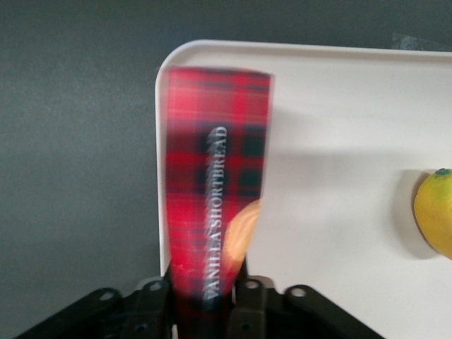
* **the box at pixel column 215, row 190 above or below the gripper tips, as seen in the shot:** Above.
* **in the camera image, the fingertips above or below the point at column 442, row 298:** Above.
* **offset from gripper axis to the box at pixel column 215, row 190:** Right 0.7 centimetres, up 5.4 centimetres.
